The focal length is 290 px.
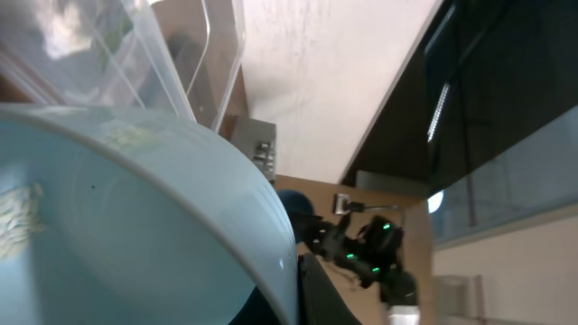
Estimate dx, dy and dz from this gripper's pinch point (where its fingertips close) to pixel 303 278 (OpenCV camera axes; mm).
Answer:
(4, -5, -22)

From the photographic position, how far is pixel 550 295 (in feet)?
5.231

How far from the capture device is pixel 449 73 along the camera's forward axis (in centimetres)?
208.8

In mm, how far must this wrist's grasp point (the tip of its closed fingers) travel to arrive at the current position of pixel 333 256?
489

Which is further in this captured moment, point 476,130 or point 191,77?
point 476,130

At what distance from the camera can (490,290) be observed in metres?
1.891

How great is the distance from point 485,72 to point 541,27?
1.124 ft

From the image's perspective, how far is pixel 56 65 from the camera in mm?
196

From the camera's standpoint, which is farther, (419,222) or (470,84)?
(470,84)

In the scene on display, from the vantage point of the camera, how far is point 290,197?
1011mm

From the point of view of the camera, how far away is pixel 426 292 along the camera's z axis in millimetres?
1100

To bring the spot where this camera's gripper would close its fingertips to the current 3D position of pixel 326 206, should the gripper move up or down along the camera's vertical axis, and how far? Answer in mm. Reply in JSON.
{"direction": "down", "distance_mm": 149}

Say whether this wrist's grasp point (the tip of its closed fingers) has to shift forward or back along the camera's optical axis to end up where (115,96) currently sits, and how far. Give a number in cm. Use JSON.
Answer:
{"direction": "forward", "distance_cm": 16.4}

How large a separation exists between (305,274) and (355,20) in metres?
0.567

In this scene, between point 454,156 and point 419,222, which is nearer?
point 419,222

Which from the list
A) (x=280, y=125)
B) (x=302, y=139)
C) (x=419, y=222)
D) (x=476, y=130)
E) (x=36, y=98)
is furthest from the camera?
(x=476, y=130)

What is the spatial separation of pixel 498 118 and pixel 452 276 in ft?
3.866

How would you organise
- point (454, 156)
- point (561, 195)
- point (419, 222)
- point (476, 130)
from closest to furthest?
point (419, 222), point (561, 195), point (476, 130), point (454, 156)

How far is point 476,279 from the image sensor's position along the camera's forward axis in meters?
1.986

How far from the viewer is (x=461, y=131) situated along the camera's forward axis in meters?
2.064

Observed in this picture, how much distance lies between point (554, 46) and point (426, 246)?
1.338 m

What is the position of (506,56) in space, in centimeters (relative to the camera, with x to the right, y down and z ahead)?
(131.4, -65.2, 176.9)

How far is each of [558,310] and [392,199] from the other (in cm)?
123.2

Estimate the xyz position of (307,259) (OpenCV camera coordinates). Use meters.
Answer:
(0.005, 0.028, 0.085)

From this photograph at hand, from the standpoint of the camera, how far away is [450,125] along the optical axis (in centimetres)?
214.7

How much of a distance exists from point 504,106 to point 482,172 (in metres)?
0.442

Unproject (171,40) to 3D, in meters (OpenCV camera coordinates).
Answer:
(-0.143, -0.147, 0.348)
